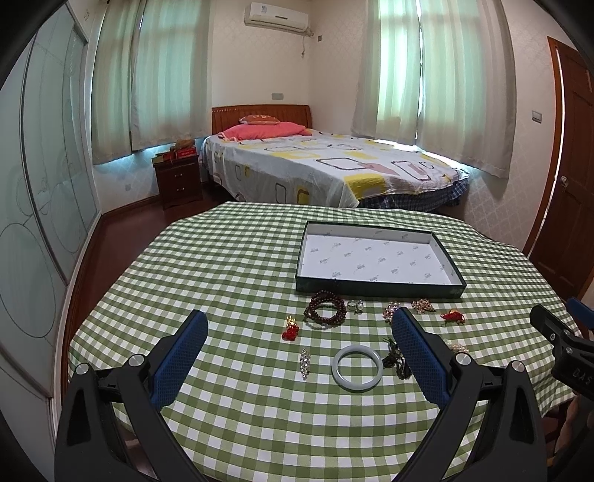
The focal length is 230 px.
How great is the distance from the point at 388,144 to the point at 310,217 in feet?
5.850

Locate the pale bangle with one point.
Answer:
(357, 367)

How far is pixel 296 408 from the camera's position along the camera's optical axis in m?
0.221

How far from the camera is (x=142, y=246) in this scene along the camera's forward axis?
4.661 ft

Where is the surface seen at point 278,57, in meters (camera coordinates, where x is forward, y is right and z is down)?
(2.149, -0.286, -2.451)

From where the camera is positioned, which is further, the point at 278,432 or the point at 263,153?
the point at 263,153

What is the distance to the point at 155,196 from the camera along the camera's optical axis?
2.133 meters

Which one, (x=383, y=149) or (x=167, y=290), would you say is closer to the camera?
(x=167, y=290)

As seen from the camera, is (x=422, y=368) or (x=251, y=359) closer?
(x=422, y=368)

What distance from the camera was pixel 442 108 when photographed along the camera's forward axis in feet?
4.384

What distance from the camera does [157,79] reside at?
4.874 feet

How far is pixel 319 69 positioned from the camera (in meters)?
2.298

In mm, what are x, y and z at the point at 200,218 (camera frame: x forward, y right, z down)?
(648, -306, -93)

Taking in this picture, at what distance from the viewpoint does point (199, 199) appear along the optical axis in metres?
2.142

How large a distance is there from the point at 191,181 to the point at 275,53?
77.72 inches

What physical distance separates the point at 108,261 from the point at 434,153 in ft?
9.032

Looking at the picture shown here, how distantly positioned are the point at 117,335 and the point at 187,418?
0.205 m

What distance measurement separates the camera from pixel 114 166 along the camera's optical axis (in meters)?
1.682
